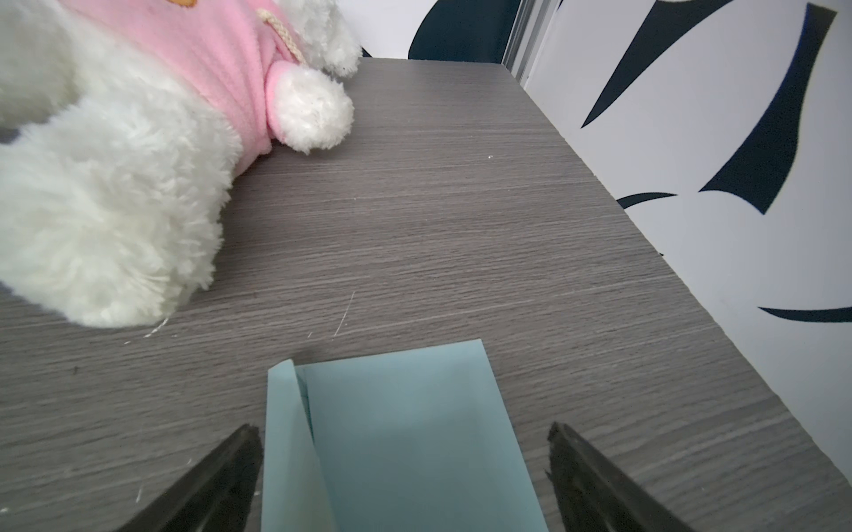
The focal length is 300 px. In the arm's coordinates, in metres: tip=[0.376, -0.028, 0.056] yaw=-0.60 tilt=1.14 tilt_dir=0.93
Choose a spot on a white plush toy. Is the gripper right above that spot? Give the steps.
White plush toy: pixel (106, 206)
Spot straight below the gripper: (403, 459)
Error right in the image ~ -0.106 m
Error up in the image ~ 0.056 m
Image right, in the arm's axes = (cos(yaw), sin(yaw)) = (cos(-0.60), sin(-0.60)) = (0.825, -0.565)
Image up, in the arm's axes = (-sin(yaw), cos(yaw)) = (0.565, 0.825)
Move = error right * image right + error up * image up = -0.106 * (0.825, -0.565) + 0.056 * (0.565, 0.825) = (-0.056, 0.106) m
New position = tip + move = (0.376, -0.028) + (-0.056, 0.106) = (0.320, 0.078) m
Distance to move = sqrt((-0.056)**2 + 0.106**2) = 0.120 m
Lined up (within 0.02 m)? 0.120 >= 0.02, so no
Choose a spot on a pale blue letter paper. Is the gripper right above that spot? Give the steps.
Pale blue letter paper: pixel (415, 460)
Spot straight below the gripper: (403, 459)
Error right in the image ~ 0.005 m
Error up in the image ~ 0.000 m
Image right, in the arm's axes = (cos(yaw), sin(yaw)) = (cos(-0.60), sin(-0.60)) = (0.825, -0.565)
Image up, in the arm's axes = (-sin(yaw), cos(yaw)) = (0.565, 0.825)
Move = error right * image right + error up * image up = 0.005 * (0.825, -0.565) + 0.000 * (0.565, 0.825) = (0.004, -0.003) m
New position = tip + move = (0.376, -0.028) + (0.004, -0.003) = (0.380, -0.031) m
Distance to move = sqrt(0.004**2 + (-0.003)**2) = 0.005 m
Lined up (within 0.02 m)? 0.005 < 0.02, so yes
